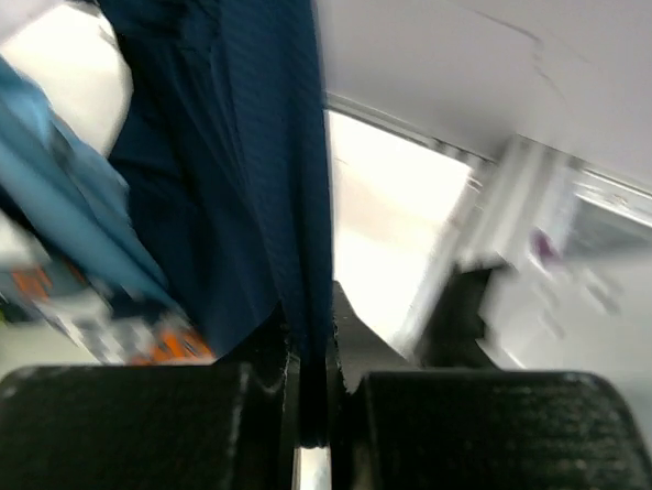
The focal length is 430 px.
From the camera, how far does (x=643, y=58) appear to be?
0.39 m

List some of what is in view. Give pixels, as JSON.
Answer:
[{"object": "navy shorts", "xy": [240, 140]}]

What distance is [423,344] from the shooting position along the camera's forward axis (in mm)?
288

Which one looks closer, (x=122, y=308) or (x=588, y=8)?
(x=122, y=308)

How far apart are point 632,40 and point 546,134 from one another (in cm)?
13.2

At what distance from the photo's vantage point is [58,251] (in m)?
0.23

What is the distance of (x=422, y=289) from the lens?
43.7cm

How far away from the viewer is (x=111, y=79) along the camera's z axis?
0.58 meters

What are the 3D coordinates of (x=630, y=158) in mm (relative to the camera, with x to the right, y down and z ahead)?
(339, -97, 473)

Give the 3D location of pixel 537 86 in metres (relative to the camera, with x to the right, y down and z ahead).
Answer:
(0.231, -0.174, 0.464)

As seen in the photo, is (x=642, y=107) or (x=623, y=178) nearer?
(x=642, y=107)

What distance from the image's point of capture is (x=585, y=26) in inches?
15.61

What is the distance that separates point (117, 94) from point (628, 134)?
2.053ft

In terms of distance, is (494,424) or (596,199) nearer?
(494,424)

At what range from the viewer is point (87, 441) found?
0.100 feet

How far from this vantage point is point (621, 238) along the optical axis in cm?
45.5

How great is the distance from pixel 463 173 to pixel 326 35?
0.25 metres

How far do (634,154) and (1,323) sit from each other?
683 millimetres
